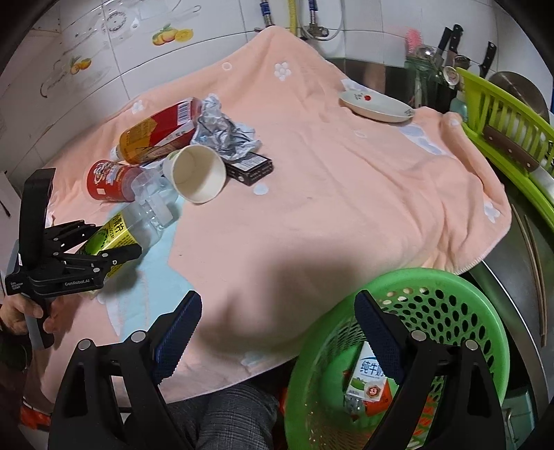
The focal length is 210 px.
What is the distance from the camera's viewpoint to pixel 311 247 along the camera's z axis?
194 millimetres

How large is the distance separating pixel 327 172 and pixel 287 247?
4.79 inches

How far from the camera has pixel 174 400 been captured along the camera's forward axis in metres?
0.183

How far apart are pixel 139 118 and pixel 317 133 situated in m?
0.407

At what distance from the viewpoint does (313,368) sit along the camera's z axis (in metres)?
0.162

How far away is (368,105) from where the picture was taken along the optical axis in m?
0.421

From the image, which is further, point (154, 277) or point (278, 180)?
point (278, 180)

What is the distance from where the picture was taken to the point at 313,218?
0.214 meters

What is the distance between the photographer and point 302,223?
0.213m

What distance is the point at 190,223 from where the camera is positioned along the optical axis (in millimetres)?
239

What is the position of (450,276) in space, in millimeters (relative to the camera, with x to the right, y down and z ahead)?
(204, 48, 185)

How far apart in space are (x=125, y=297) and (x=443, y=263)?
0.370 meters

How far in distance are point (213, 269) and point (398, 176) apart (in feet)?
0.788

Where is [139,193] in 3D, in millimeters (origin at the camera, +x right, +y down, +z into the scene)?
(-182, -56, 236)

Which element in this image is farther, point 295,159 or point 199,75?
point 199,75

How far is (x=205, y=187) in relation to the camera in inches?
10.62

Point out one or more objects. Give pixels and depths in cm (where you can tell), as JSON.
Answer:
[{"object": "white saucer", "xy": [377, 103], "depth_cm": 41.8}, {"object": "milk carton", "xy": [368, 380]}, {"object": "green basket", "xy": [450, 297], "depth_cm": 19.0}, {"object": "green dish rack", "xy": [509, 125]}]

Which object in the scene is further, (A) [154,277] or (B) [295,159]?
(B) [295,159]
